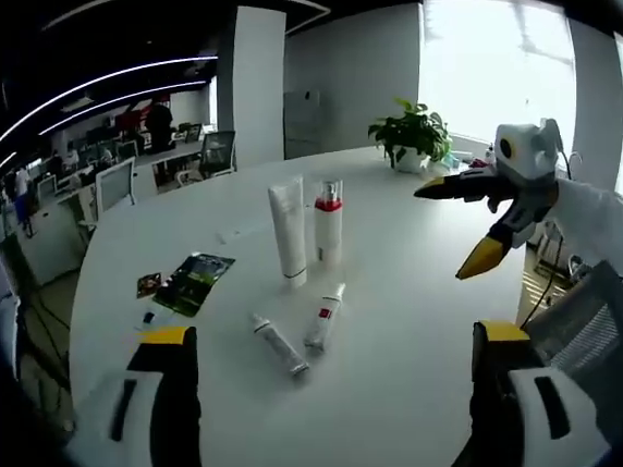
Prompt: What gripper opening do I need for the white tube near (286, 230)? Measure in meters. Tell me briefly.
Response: Maybe 0.044 metres.

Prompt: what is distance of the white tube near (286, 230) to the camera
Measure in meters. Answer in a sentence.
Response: The camera is 0.311 metres from the white tube near (286, 230).

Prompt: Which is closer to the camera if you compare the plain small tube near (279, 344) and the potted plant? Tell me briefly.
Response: The plain small tube, by the look of it.

